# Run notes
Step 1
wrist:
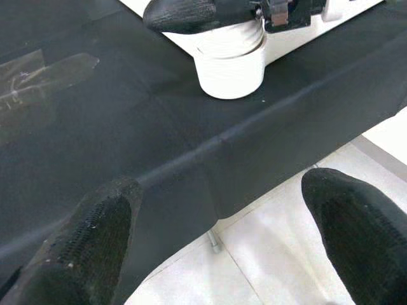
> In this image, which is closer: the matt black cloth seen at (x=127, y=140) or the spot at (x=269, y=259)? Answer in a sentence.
In this photo, of the matt black cloth seen at (x=127, y=140) and the spot at (x=269, y=259), the one closer to the camera is the matt black cloth seen at (x=127, y=140).
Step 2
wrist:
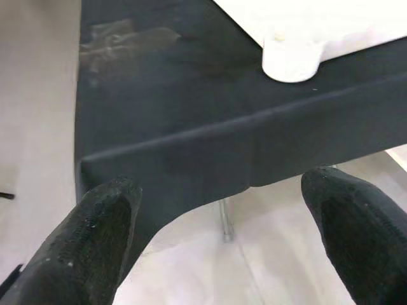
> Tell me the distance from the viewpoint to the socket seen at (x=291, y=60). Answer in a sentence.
From where the picture was taken, the socket seen at (x=291, y=60) is about 10.7 inches away.
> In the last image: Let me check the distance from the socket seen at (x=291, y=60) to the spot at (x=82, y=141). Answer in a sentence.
The 3D distance between the socket seen at (x=291, y=60) and the spot at (x=82, y=141) comes to 9.4 inches.
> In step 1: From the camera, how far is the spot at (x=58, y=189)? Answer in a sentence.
The z-distance from the camera to the spot at (x=58, y=189) is 10.1 inches.
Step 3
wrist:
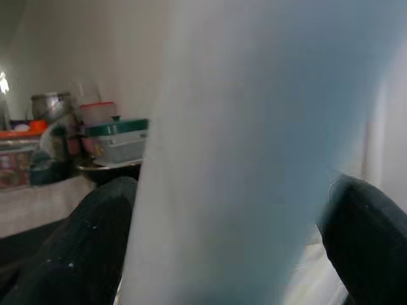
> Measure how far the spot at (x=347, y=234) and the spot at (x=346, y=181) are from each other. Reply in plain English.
Straight-line distance, the spot at (x=347, y=234) to the spot at (x=346, y=181): 0.7 inches.
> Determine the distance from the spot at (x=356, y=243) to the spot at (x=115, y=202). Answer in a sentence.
Between the spot at (x=356, y=243) and the spot at (x=115, y=202), the distance is 2.8 inches.
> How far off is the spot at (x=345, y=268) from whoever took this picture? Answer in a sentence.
The range from the camera to the spot at (x=345, y=268) is 3.0 inches.
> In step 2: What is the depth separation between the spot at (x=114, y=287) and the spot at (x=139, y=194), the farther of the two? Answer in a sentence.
From the viewpoint, the spot at (x=139, y=194) is farther than the spot at (x=114, y=287) by approximately 0.9 inches.
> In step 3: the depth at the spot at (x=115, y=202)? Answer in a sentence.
The spot at (x=115, y=202) appears at a camera distance of 3.1 inches.
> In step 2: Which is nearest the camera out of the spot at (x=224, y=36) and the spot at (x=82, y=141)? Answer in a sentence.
Of the two, the spot at (x=224, y=36) and the spot at (x=82, y=141), the one nearest the camera is the spot at (x=82, y=141).
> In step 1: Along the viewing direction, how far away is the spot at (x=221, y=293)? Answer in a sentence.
The distance from the camera to the spot at (x=221, y=293) is 30.4 inches.
